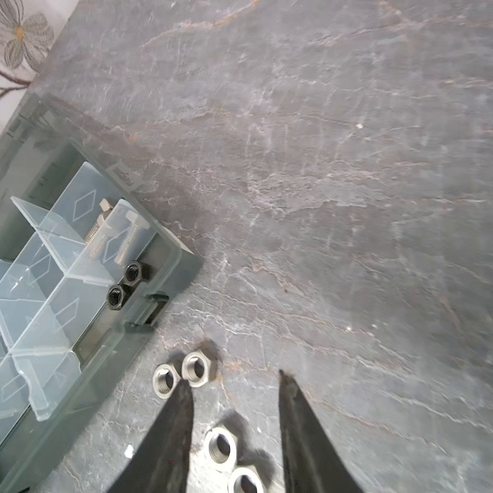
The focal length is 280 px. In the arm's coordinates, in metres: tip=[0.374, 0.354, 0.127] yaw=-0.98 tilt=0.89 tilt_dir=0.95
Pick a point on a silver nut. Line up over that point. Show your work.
Silver nut: pixel (197, 368)
Spot straight below the gripper: (297, 369)
Offset right in the picture ~ -0.078 m
Offset up in the picture ~ -0.001 m
Picture right, in the arm's axes = (cos(yaw), sin(yaw)) = (cos(-0.98), sin(-0.98)) = (0.557, -0.830)
Picture up, in the arm's axes = (-sin(yaw), cos(yaw)) = (0.830, 0.557)
Move = offset right * picture right + offset up * picture up = -0.078 * (0.557, -0.830) + (-0.001) * (0.830, 0.557) = (-0.044, 0.064) m
Target = tip + move = (0.374, 0.354) + (-0.044, 0.064) = (0.330, 0.418) m
Length of the move = sqrt((-0.044)**2 + 0.064**2) = 0.078 m
Already lined up (within 0.02 m)? 0.078 >= 0.02, so no
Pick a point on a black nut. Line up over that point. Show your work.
Black nut: pixel (137, 271)
Spot straight below the gripper: (297, 369)
Offset right in the picture ~ -0.138 m
Offset up in the picture ~ 0.077 m
Picture right, in the arm's axes = (cos(yaw), sin(yaw)) = (cos(-0.98), sin(-0.98)) = (0.557, -0.830)
Picture up, in the arm's axes = (-sin(yaw), cos(yaw)) = (0.830, 0.557)
Move = offset right * picture right + offset up * picture up = -0.138 * (0.557, -0.830) + 0.077 * (0.830, 0.557) = (-0.013, 0.157) m
Target = tip + move = (0.374, 0.354) + (-0.013, 0.157) = (0.361, 0.511) m
Length of the move = sqrt((-0.013)**2 + 0.157**2) = 0.158 m
Already lined up (within 0.02 m)? 0.158 >= 0.02, so no
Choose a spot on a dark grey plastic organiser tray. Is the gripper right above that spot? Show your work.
Dark grey plastic organiser tray: pixel (33, 365)
Spot straight below the gripper: (297, 369)
Offset right in the picture ~ -0.200 m
Offset up in the picture ~ 0.003 m
Picture right, in the arm's axes = (cos(yaw), sin(yaw)) = (cos(-0.98), sin(-0.98)) = (0.557, -0.830)
Picture up, in the arm's axes = (-sin(yaw), cos(yaw)) = (0.830, 0.557)
Move = offset right * picture right + offset up * picture up = -0.200 * (0.557, -0.830) + 0.003 * (0.830, 0.557) = (-0.109, 0.168) m
Target = tip + move = (0.374, 0.354) + (-0.109, 0.168) = (0.265, 0.522) m
Length of the move = sqrt((-0.109)**2 + 0.168**2) = 0.200 m
Lined up (within 0.02 m)? 0.200 >= 0.02, so no
